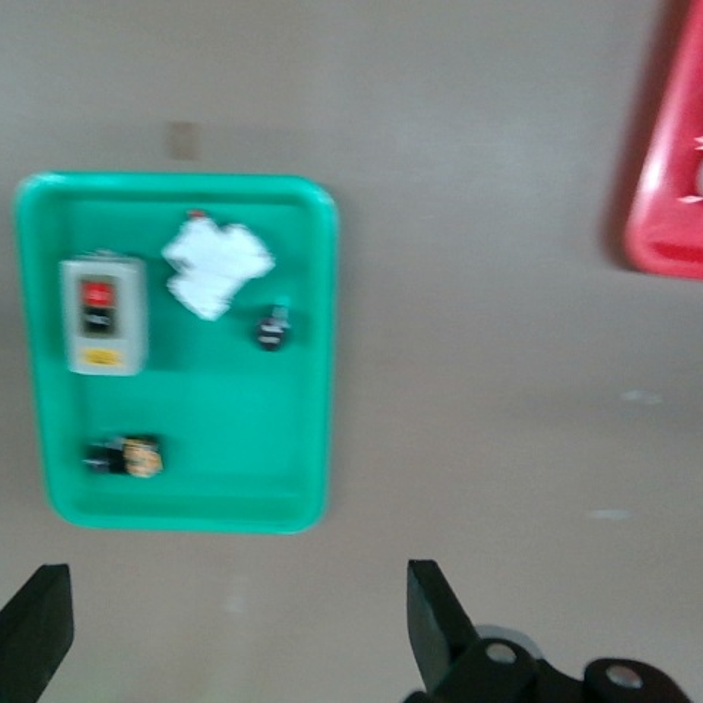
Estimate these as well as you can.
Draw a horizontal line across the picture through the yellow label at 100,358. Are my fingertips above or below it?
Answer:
The fingertips appear below the yellow label at 100,358 in the picture.
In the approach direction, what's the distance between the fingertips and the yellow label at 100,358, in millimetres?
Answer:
About 319mm along the axis.
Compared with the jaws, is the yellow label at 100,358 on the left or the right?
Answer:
Pretty sure it's left.
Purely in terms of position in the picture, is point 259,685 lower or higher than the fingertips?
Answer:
Point 259,685 is lower in the picture.
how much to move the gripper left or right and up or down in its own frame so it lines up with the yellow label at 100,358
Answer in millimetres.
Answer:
You'd move 141mm left and 34mm up.
